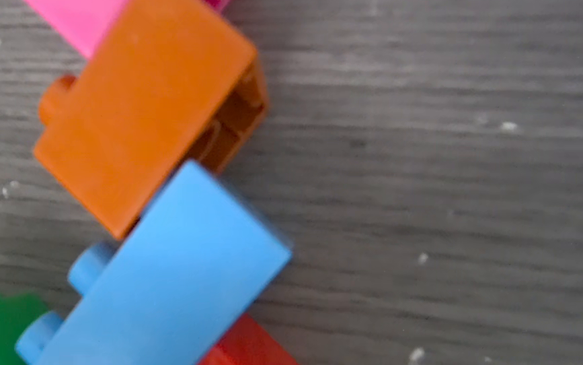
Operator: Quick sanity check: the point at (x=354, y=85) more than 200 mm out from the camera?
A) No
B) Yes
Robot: A)
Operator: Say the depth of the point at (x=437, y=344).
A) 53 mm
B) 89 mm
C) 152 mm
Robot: B)
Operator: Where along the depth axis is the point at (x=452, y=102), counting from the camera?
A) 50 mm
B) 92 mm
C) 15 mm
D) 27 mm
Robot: B)
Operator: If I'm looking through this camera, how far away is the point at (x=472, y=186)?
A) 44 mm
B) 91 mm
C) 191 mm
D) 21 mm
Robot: B)
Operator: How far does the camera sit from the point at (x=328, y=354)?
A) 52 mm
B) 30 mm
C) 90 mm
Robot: C)
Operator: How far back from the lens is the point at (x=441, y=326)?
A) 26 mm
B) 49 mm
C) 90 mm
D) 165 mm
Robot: C)
